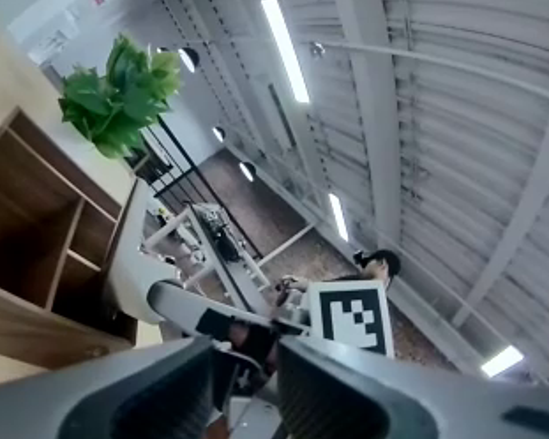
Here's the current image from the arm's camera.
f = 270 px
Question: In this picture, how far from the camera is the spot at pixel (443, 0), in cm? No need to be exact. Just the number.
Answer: 143

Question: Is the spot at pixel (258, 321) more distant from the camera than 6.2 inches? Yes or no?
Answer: Yes

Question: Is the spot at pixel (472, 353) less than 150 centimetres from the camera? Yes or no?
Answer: No

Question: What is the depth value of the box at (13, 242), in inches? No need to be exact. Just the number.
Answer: 9

